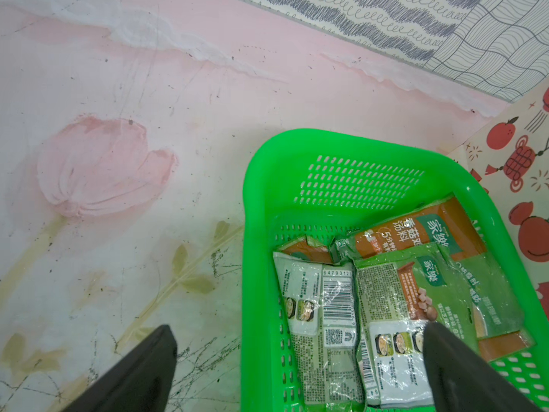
required lateral move for the packet at <316, 286>: right
the packet at <316, 286> along-axis offset from the gripper tips (centimeters): 12
